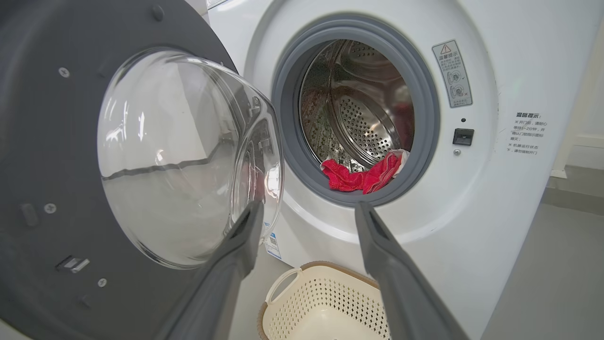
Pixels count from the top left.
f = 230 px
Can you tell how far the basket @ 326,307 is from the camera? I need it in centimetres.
Looks like 55.7 cm.
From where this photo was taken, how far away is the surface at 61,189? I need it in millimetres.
Roughly 168 mm from the viewpoint.
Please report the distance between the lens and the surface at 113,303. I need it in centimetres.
Depth: 19.7 cm.
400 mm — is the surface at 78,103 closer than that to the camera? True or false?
true
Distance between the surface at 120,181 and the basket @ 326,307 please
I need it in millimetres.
Roughly 530 mm in a straight line.
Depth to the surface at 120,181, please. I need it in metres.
0.209 m, roughly.
